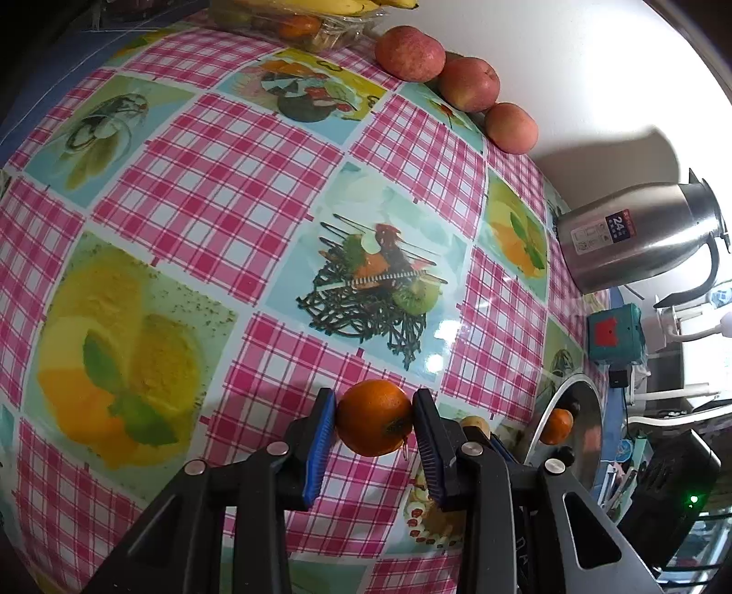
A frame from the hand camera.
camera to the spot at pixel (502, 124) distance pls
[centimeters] about 25.0 cm
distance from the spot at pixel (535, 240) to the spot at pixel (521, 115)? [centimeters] about 16.3 cm
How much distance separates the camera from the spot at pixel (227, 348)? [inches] about 4.9 in
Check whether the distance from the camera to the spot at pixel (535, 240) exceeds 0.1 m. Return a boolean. true
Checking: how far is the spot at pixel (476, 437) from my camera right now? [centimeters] about 15.3 cm
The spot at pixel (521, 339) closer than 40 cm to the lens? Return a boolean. true
